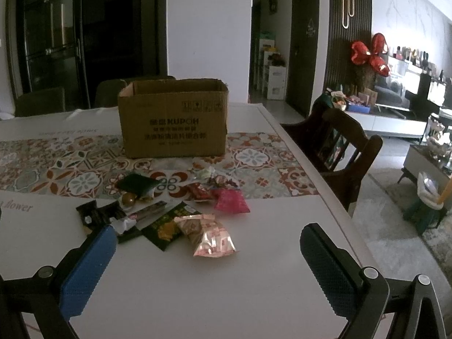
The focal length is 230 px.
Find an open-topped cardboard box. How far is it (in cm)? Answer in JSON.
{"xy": [173, 121], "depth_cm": 45.6}
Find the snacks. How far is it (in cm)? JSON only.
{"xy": [176, 209], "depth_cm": 34.1}
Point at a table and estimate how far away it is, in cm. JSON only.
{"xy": [205, 300], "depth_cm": 22.3}
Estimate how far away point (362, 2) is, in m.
1.72
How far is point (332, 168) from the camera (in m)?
0.63
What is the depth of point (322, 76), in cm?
231.3
